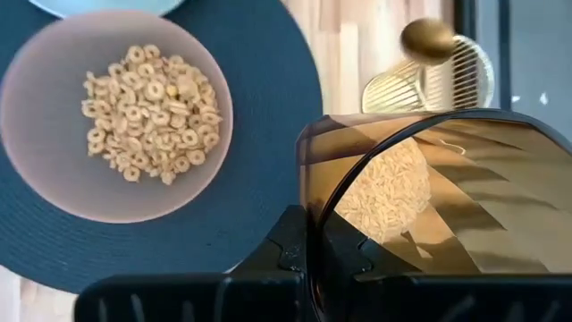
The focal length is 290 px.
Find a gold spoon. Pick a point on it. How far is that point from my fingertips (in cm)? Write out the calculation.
Where the fingertips would meet: pixel (312, 212), depth ≈ 10.9 cm
Gold spoon: pixel (427, 40), depth ≈ 22.2 cm
Forward = object depth − fingertip depth = 22.2 − 10.9 = 11.3 cm
Right of the fingertips ≈ 10.1 cm
Down from the fingertips ≈ -11.3 cm
Straight-line distance = √(forward² + right² + down²) = √(11.3² + 10.1² + (-11.3)²) = 18.9 cm
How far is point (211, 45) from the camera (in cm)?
31.7
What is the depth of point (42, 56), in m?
0.24
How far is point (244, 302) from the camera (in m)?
0.04
